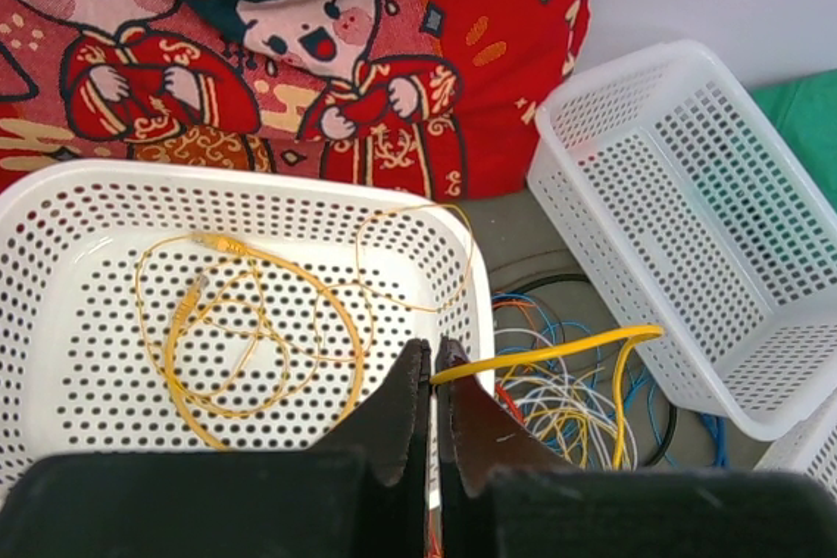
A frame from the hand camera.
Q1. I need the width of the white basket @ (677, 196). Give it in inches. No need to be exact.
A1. around 14 in

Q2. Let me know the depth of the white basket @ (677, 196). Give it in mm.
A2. around 651 mm

